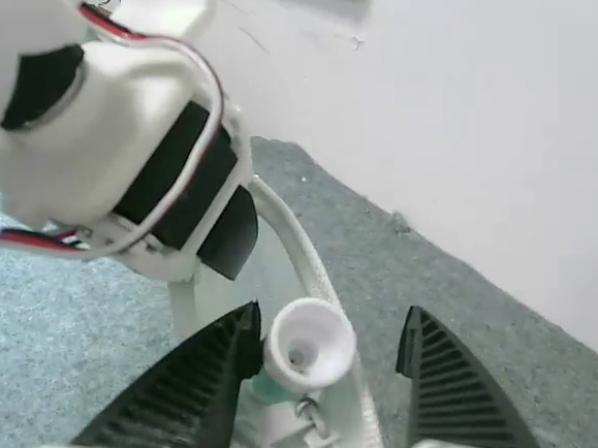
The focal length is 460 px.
In camera coordinates, the spot at pixel (188, 361) has a depth of 10.2 cm.
In camera coordinates, the spot at pixel (387, 307) has a depth of 47.7 cm.
In camera coordinates, the spot at pixel (14, 385) has a depth of 34.4 cm.
In camera coordinates, the spot at pixel (592, 149) has a depth of 44.2 cm.
